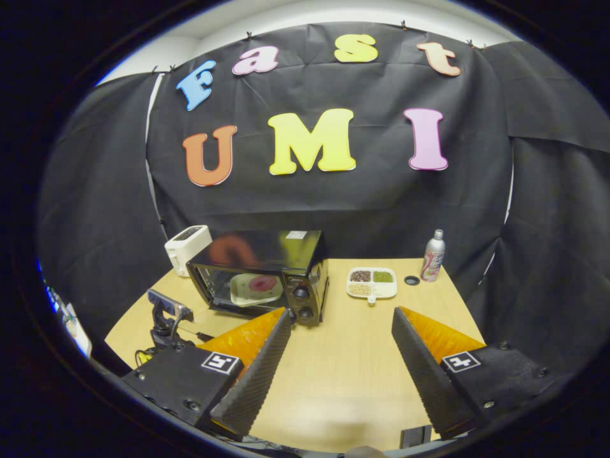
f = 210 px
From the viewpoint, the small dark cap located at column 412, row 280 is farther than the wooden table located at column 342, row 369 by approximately 24.9 cm.
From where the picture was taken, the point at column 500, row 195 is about 56.8 cm away.
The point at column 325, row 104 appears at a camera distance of 67.4 cm.
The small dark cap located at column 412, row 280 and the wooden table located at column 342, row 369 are 39.9 cm apart.
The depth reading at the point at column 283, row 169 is 79.9 cm.
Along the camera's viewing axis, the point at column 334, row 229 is 83.6 cm out.
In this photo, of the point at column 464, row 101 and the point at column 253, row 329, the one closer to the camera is the point at column 253, row 329.
